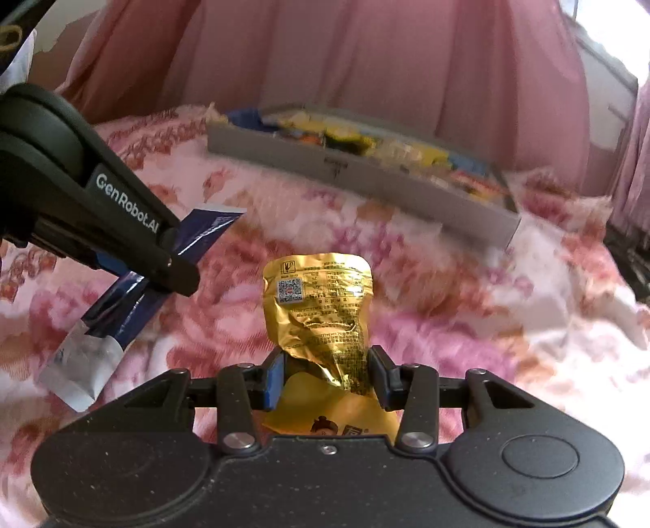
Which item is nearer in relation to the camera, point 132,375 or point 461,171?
point 132,375

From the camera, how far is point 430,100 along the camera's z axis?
508 millimetres

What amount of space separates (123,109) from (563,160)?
0.89 metres

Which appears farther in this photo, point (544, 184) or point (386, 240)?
point (544, 184)

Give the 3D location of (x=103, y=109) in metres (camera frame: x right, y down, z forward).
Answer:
(-0.486, -0.367, 0.443)

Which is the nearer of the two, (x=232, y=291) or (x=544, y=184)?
(x=232, y=291)

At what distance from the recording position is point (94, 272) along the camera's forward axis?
0.18m

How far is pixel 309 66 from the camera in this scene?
519 mm

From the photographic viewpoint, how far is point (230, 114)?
12.99 inches

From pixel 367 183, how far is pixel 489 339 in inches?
7.03

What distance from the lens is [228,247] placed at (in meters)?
0.24

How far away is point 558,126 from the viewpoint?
350 millimetres

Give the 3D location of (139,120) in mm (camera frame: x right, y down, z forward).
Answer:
(-363, -307, 442)

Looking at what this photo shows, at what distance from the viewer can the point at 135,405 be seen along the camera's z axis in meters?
0.07

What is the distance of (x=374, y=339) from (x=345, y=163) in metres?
0.16

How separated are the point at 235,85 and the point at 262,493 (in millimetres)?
673

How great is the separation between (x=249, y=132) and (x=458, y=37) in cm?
49.1

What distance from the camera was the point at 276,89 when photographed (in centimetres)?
55.6

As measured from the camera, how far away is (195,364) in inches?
6.40

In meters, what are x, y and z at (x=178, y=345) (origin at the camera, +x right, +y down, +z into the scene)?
(-0.092, 0.041, 0.167)

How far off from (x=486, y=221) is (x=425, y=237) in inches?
2.42

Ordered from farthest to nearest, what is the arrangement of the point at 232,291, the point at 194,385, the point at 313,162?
1. the point at 313,162
2. the point at 232,291
3. the point at 194,385

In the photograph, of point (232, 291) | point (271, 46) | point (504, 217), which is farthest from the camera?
point (271, 46)
